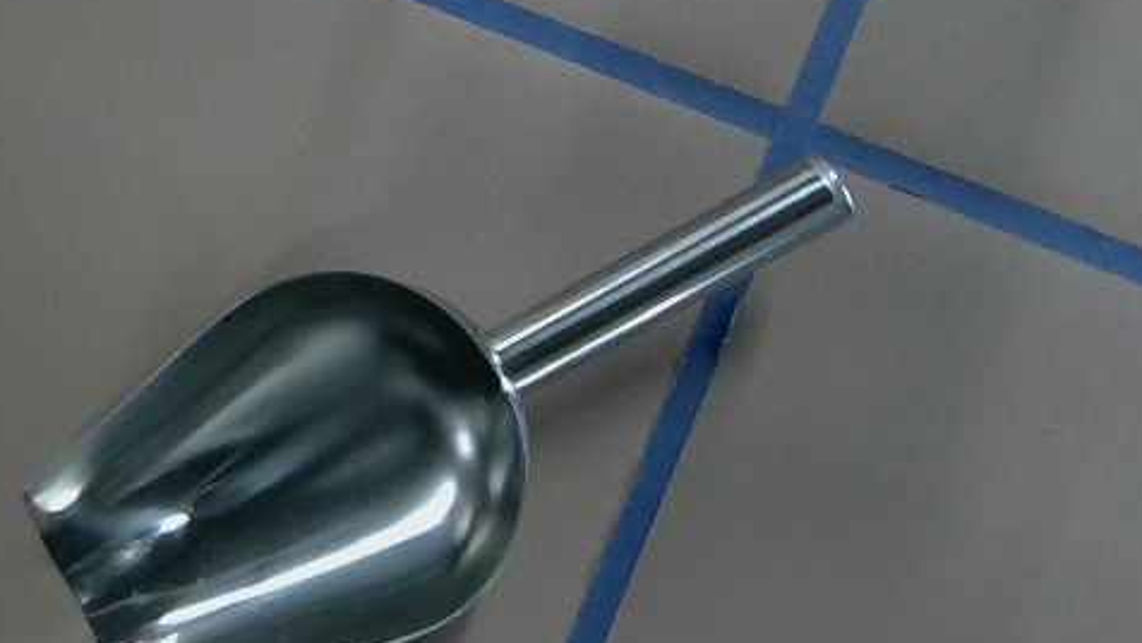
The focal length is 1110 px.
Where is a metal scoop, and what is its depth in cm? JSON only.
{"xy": [296, 502], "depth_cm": 30.7}
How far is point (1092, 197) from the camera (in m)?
0.317
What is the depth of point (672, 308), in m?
0.278
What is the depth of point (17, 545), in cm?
33.0
